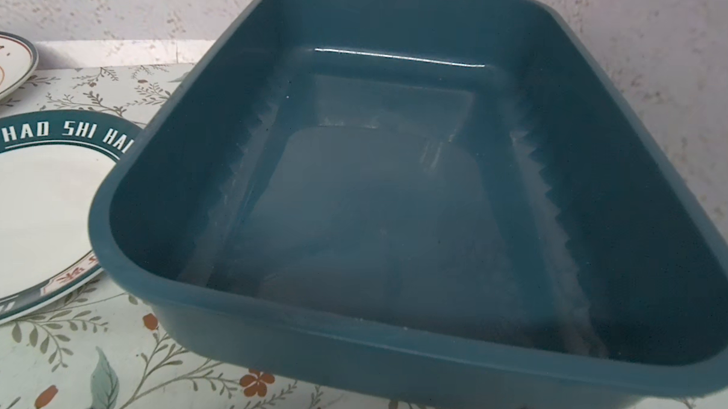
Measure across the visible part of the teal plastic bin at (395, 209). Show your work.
True size ≈ 24.6 cm
Opposite edges: (134, 144), (723, 242)
Apparent size = √((723 - 134)² + (242 - 144)²) = 597 px
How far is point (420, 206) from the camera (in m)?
0.27
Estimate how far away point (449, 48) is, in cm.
38.7
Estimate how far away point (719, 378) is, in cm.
11.8
